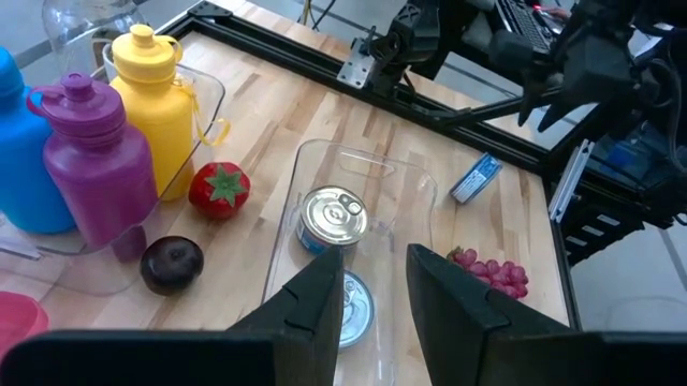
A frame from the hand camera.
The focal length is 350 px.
the spot at (624, 298) vs the spot at (304, 295) depth delta: 168.4 cm
distance camera to the spot at (525, 202): 62.0 cm
the spot at (560, 254) distance from lens: 56.1 cm
the spot at (271, 287) distance from lens: 38.9 cm
